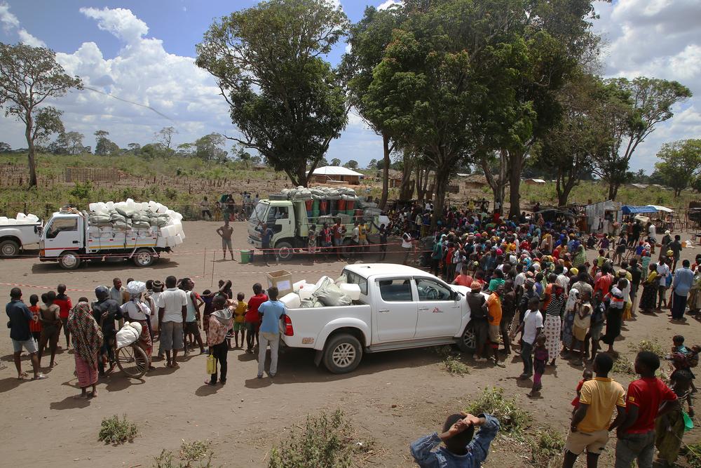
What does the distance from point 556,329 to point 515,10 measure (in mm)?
17046

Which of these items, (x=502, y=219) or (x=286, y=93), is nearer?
(x=502, y=219)

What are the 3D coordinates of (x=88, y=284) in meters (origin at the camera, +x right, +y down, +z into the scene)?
(-7.76, 1.50, 13.59)

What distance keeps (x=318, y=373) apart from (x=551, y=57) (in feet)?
73.8

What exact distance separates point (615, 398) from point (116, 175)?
4493 cm

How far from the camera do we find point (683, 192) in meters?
54.8

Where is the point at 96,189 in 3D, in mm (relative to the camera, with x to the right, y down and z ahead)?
(-18360, -3191, 33125)

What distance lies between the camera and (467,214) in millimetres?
22391

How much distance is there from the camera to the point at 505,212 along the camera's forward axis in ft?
113

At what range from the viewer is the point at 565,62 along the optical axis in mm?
24000

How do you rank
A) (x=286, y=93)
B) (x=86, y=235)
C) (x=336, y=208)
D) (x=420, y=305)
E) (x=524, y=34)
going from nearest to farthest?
(x=420, y=305), (x=86, y=235), (x=336, y=208), (x=524, y=34), (x=286, y=93)

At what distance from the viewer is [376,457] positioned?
17.2 ft

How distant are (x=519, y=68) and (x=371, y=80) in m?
7.56

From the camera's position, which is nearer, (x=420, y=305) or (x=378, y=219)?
(x=420, y=305)

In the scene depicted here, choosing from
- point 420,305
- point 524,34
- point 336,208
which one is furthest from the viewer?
point 524,34

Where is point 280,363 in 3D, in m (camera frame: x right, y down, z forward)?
(-1.24, 2.29, 8.16)

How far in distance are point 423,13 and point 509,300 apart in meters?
17.5

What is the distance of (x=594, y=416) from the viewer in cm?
442

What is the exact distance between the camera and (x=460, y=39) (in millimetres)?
20188

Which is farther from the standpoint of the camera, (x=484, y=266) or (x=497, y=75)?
(x=497, y=75)

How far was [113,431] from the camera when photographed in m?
5.49

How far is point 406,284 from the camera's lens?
26.4 feet

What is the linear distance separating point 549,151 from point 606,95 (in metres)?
7.02
